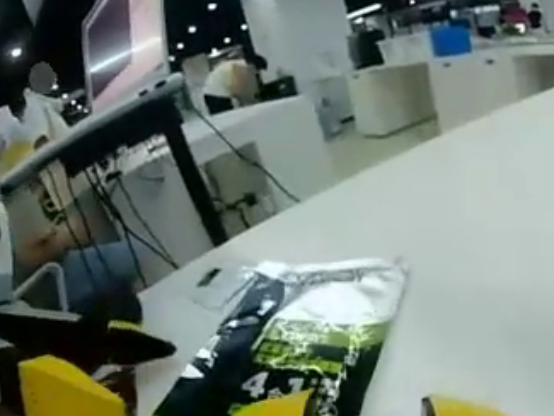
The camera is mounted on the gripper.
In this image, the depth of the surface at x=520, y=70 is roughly 189.4 cm.
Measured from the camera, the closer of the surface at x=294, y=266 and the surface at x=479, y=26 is the surface at x=294, y=266.
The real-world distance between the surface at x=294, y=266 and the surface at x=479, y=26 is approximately 550.4 cm.
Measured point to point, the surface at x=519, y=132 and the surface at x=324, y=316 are 38.1 cm apart.
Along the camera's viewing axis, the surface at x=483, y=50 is 215.2 cm out.
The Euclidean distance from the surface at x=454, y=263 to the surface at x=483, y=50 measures 265.5 cm.
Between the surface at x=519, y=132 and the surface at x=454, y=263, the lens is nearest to the surface at x=454, y=263.
